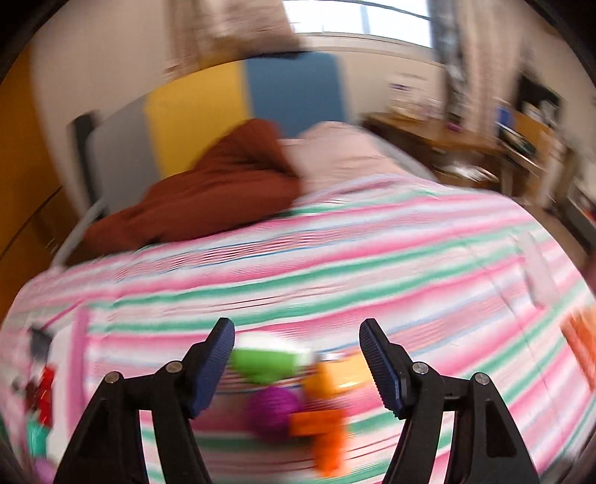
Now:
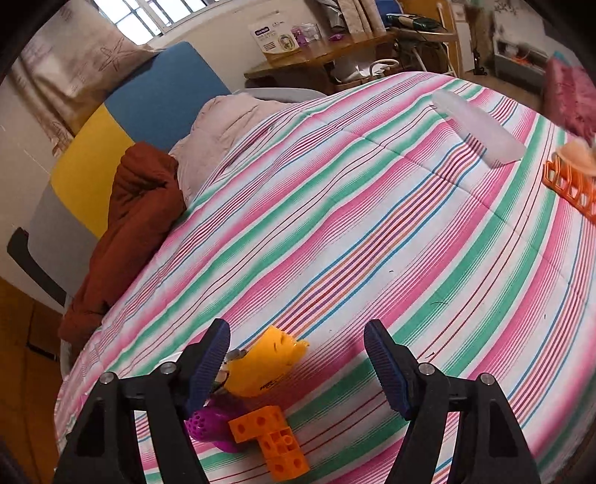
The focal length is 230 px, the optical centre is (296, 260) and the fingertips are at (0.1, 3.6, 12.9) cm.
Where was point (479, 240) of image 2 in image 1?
[509, 349]
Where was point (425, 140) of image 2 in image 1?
[499, 263]
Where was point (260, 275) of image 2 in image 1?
[358, 303]
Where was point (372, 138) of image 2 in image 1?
[466, 242]
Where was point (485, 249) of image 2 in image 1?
[511, 357]
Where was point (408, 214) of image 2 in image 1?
[475, 311]
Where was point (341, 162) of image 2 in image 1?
[442, 249]
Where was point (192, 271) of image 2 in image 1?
[287, 266]
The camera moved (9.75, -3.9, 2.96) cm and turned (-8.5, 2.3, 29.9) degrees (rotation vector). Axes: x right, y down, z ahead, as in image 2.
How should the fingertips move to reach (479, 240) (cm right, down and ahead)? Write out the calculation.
In image 1: (509, 349)
Lens distortion: too large to triangulate
Estimated depth ≈ 14.2 cm
Right of the camera ≈ 14.8 cm
Down from the camera ≈ -1.6 cm
Offset = (right, down, depth) - fingertips = (14.8, -1.6, 14.2) - (0.1, 3.6, 12.9) = (14.7, -5.2, 1.3) cm
Is that point where the fingertips would close? no
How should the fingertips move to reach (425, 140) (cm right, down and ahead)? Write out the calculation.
In image 1: (499, 263)
Lens distortion: too large to triangulate
Estimated depth ≈ 21.1 cm
Right of the camera ≈ 15.1 cm
Down from the camera ≈ -14.1 cm
Offset = (right, down, depth) - fingertips = (15.1, -14.1, 21.1) - (0.1, 3.6, 12.9) = (15.0, -17.7, 8.2) cm
Is that point where the fingertips would close? no
